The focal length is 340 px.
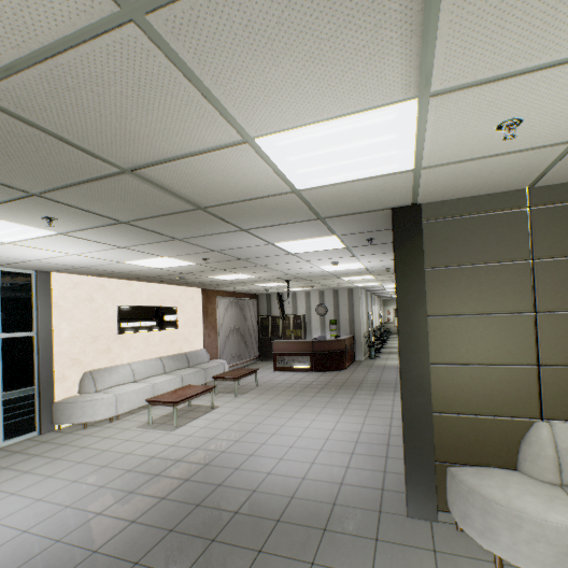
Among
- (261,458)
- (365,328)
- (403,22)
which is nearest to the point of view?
(403,22)

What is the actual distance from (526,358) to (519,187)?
1620 mm

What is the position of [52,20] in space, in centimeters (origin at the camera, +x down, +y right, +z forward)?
(-96, -85, 129)

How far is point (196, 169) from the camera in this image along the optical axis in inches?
102

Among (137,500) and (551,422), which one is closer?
(551,422)

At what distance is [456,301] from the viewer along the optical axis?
3.59 m

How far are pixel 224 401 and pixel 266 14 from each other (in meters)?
8.53

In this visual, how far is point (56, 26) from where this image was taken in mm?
1311

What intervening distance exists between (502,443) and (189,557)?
124 inches

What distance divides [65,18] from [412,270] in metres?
3.35

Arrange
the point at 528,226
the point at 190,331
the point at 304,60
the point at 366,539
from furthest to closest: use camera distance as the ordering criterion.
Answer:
the point at 190,331
the point at 528,226
the point at 366,539
the point at 304,60

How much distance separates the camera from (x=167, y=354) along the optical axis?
10.3 metres

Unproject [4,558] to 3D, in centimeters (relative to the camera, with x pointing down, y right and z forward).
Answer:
(259, -263, 293)

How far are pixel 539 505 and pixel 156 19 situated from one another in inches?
154

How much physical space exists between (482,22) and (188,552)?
4.20 m

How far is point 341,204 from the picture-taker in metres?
3.64

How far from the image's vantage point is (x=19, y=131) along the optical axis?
1.96 m

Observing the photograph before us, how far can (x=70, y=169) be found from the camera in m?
2.46

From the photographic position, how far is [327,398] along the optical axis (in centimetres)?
872

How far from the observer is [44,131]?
1.99 meters

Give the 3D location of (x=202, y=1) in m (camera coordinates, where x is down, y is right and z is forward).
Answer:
(-0.98, -0.29, 1.27)

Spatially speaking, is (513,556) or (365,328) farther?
(365,328)

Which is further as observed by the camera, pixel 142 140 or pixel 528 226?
pixel 528 226
